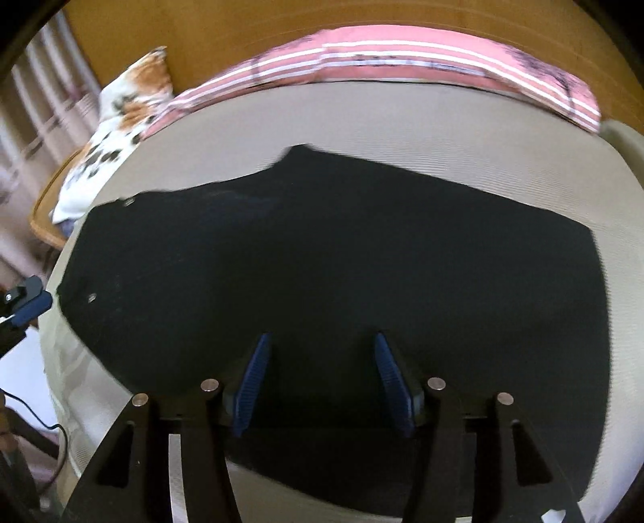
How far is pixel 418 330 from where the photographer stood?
0.128 meters

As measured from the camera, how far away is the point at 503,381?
100 millimetres

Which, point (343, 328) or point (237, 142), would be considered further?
point (237, 142)

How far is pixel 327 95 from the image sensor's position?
308 millimetres

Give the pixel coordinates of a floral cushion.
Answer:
(120,117)

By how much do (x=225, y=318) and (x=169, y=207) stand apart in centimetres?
16.7

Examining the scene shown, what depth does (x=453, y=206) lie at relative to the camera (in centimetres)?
16.5

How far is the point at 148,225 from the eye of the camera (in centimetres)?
22.9

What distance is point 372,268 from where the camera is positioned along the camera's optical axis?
6.03 inches

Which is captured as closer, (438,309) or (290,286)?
(438,309)

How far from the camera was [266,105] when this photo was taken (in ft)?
1.096

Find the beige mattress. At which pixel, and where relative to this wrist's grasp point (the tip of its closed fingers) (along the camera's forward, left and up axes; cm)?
(402, 117), offset (11.5, -9.7, 22.2)

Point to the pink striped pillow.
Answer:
[402,60]

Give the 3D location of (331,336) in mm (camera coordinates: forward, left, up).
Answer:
(137, -6, -36)

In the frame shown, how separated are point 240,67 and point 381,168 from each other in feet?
1.338

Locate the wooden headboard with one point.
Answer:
[241, 31]

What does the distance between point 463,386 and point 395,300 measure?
6.4 cm

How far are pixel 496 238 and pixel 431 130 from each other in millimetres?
154

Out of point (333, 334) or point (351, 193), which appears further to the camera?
point (351, 193)

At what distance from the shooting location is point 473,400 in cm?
6.7

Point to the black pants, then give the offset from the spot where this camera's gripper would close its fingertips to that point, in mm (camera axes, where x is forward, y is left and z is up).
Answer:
(322, 262), offset (33, 0, 43)

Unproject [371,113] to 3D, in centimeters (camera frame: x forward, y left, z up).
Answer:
(25.8, -6.3, 19.7)
